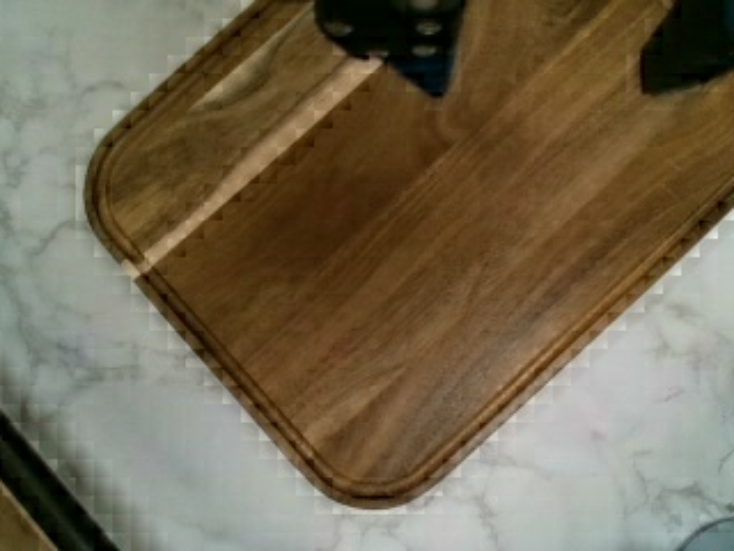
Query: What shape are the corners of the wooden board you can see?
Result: The board's visible corners are rounded.
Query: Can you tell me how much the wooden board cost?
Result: I can't tell its price.
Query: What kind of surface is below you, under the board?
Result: A white, grey-veined marble-look surface.
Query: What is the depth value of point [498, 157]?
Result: 45.4 cm
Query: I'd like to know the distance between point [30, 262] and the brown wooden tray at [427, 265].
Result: 27.0 cm
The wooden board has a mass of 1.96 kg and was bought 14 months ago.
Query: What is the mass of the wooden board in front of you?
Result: The wooden board has a mass of 1.96 kg.
